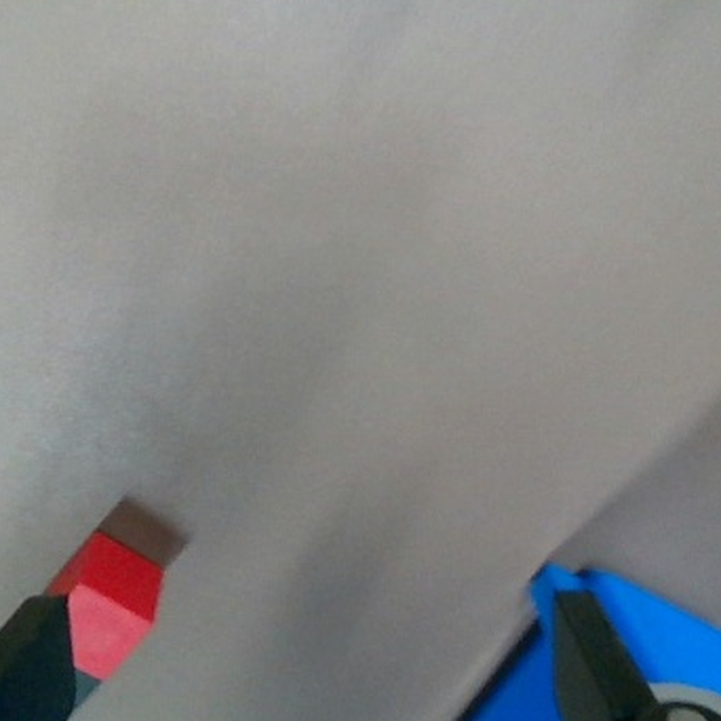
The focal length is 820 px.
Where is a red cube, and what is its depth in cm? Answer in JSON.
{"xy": [110, 599], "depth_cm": 32.1}
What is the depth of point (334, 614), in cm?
37.2
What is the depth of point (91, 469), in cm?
33.9
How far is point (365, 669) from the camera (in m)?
0.383
